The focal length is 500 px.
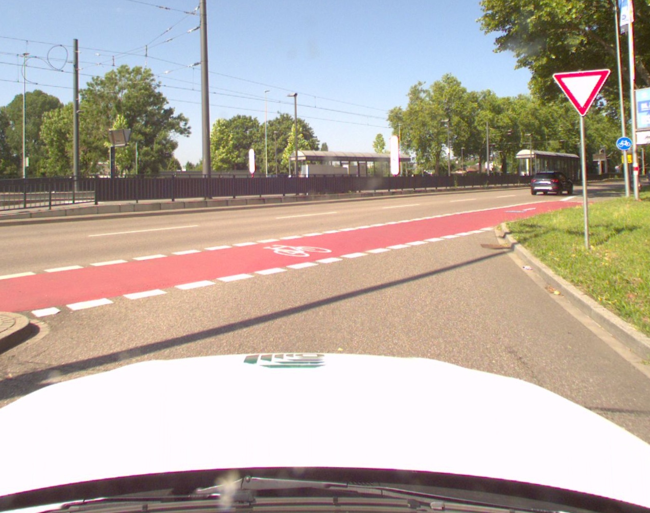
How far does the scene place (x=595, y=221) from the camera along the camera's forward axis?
12856 mm

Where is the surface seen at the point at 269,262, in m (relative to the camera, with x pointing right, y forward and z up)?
(-0.96, 8.36, -0.08)

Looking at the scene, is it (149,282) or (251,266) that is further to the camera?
(251,266)

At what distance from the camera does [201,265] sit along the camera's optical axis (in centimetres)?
809

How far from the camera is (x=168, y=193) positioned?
16.8m

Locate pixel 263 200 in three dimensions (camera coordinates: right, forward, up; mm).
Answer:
(-2608, 20369, 2301)

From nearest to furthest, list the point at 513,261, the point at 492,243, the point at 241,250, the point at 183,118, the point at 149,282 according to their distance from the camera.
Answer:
the point at 149,282 < the point at 513,261 < the point at 241,250 < the point at 492,243 < the point at 183,118

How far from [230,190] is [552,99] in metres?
12.8

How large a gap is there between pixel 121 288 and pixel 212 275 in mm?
1351

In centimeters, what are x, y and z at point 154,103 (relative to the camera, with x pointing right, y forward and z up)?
(-2420, 6525, 2099)

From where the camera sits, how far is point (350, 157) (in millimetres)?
43492

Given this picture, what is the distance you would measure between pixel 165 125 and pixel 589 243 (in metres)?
61.1

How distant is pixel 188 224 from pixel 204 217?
239 cm

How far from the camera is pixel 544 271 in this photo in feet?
24.4

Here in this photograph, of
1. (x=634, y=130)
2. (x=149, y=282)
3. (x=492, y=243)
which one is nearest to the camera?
(x=149, y=282)

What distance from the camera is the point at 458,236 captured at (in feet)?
39.4

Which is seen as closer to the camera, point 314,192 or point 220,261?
point 220,261

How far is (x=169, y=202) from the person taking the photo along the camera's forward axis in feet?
58.1

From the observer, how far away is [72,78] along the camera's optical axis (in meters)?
24.8

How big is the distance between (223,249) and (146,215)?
715cm

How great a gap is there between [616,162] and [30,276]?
41642mm

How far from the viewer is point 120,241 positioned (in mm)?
10301
